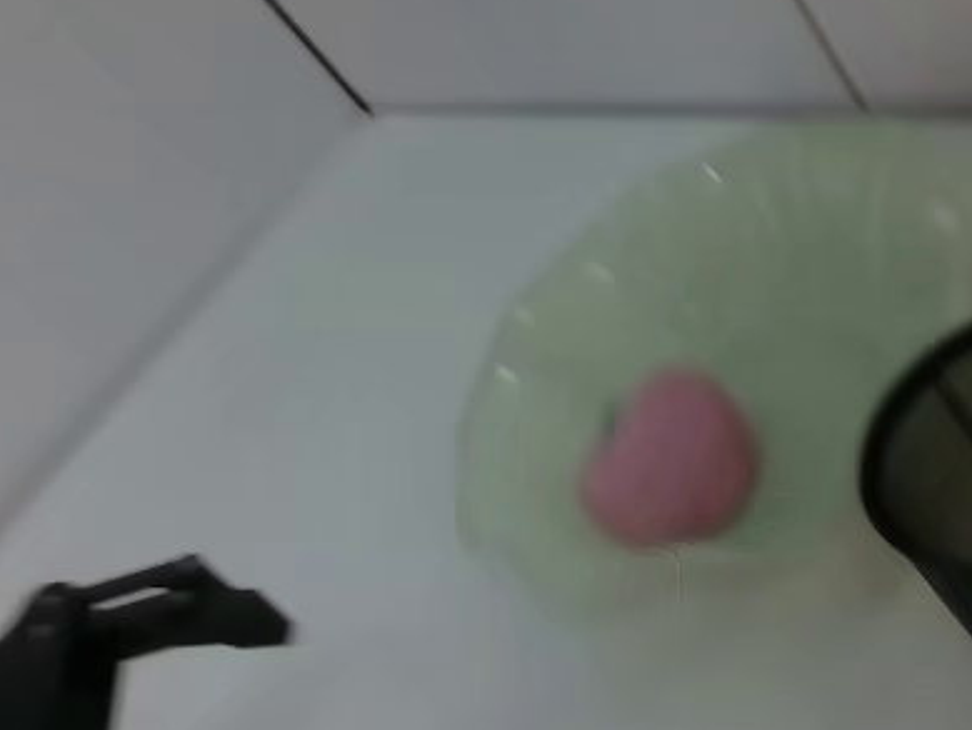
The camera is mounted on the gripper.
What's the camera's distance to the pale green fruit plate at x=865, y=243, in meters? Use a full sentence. From the viewpoint of this photo, the pale green fruit plate at x=865, y=243 is 0.577 m away.
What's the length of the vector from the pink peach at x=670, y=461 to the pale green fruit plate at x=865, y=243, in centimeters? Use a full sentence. The direct distance between the pink peach at x=670, y=461 and the pale green fruit plate at x=865, y=243 works out to 12.4 cm.
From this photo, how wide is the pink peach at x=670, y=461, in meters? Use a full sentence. In reality, the pink peach at x=670, y=461 is 0.056 m wide.
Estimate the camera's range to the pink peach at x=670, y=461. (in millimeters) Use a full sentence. The pink peach at x=670, y=461 lies at roughly 521 mm from the camera.
